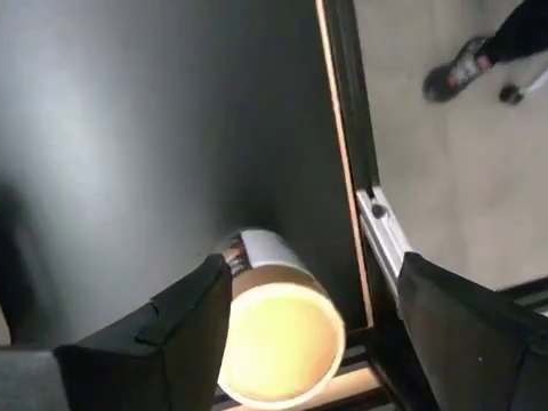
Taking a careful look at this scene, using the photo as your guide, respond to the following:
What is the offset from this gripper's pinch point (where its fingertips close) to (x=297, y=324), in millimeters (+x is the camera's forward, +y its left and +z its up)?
(47, 2, -30)

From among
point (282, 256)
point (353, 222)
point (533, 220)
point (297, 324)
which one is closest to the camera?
point (297, 324)

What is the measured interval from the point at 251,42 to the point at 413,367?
0.250 m

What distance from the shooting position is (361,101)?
10.27 inches

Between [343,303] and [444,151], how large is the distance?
785 mm

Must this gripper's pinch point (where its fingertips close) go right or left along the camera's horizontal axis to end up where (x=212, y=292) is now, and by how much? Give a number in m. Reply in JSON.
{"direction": "left", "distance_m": 0.025}

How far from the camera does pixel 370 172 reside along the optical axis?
0.270 m

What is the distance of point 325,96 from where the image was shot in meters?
0.255

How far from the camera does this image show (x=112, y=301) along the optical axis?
255 millimetres

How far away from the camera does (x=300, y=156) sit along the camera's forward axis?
259 mm

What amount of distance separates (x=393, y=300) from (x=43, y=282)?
0.828 feet

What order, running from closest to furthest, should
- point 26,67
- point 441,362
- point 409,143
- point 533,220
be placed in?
point 441,362 < point 26,67 < point 409,143 < point 533,220

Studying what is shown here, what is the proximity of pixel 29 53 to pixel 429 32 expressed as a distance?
2.923 feet

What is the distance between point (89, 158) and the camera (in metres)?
0.236

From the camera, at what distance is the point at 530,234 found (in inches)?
40.16

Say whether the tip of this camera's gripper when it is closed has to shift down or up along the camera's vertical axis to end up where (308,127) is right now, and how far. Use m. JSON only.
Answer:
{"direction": "up", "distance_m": 0.074}

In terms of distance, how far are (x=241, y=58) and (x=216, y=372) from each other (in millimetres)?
206

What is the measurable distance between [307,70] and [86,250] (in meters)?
0.191

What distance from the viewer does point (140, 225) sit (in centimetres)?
24.9

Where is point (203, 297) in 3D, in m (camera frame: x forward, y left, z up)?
(0.077, 0.015, -0.019)

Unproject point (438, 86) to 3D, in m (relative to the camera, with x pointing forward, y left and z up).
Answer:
(0.899, -0.405, 0.293)

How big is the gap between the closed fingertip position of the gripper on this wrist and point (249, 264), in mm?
70

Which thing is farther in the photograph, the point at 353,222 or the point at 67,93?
the point at 353,222

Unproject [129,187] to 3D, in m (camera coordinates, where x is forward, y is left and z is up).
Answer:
(0.244, 0.095, 0.012)

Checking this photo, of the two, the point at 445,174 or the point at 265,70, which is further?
the point at 445,174

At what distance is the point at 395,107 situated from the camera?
34.76 inches

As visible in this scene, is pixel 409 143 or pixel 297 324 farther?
pixel 409 143
